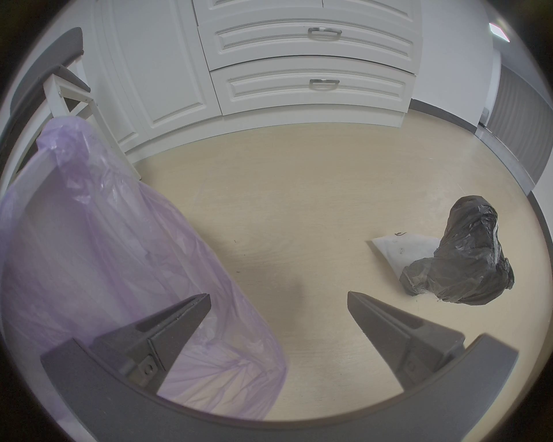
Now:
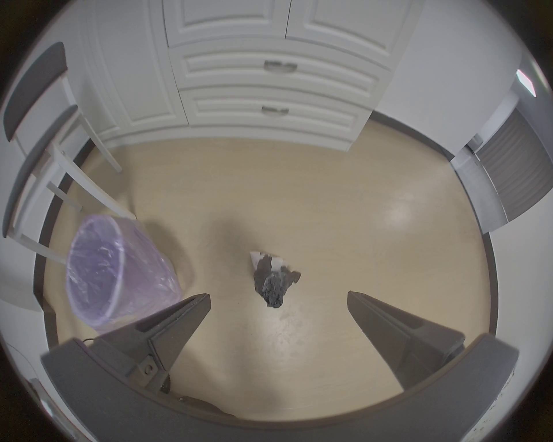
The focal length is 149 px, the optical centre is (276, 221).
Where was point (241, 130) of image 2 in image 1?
[286, 114]
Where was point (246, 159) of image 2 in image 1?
[302, 138]
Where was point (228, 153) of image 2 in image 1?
[277, 136]
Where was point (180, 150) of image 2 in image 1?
[214, 145]
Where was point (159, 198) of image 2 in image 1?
[190, 192]
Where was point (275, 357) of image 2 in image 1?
out of view
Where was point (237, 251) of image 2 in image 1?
[346, 242]
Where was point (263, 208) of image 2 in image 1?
[355, 180]
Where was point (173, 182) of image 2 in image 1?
[210, 172]
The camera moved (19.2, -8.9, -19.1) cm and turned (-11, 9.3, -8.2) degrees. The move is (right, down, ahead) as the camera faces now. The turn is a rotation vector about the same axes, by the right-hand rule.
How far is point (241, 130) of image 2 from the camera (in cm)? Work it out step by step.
In image 1: (286, 114)
Lens distortion: too large to triangulate
Depth by eye ≈ 62.9 cm
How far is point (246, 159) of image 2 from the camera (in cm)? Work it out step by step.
In image 1: (302, 138)
Lens distortion: too large to triangulate
Depth by eye ≈ 60.9 cm
